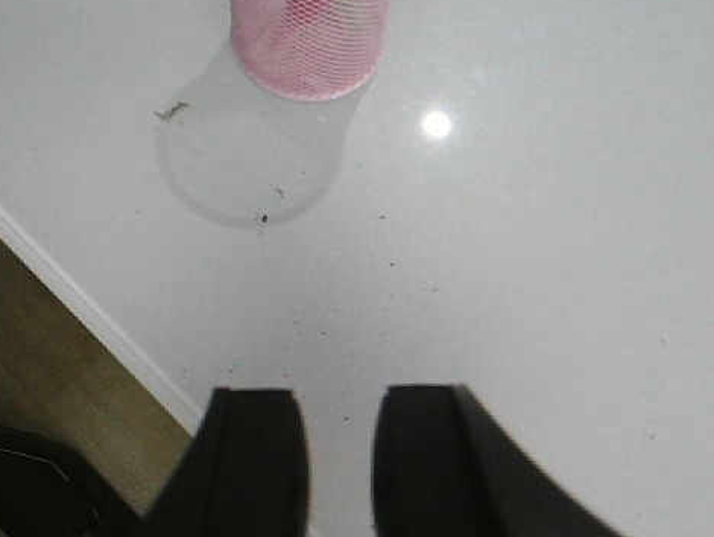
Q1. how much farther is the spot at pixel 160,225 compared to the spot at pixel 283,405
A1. 24.2 cm

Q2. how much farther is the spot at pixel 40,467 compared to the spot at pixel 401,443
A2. 92.2 cm

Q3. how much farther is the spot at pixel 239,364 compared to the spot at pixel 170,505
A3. 24.4 cm

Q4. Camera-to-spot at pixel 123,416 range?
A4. 108.9 cm

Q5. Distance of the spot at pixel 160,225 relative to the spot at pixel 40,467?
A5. 81.1 cm

